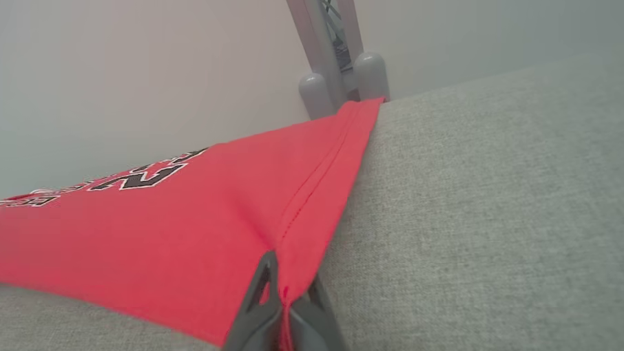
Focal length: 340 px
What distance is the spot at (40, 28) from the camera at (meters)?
0.416 meters.
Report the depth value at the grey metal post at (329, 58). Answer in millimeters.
471 millimeters.
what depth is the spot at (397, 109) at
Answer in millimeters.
213 millimeters.
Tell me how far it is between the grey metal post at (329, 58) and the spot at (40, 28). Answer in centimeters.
36.1 centimeters.
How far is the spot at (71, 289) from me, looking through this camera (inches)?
6.0 inches.
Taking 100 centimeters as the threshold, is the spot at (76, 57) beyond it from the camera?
Nope.
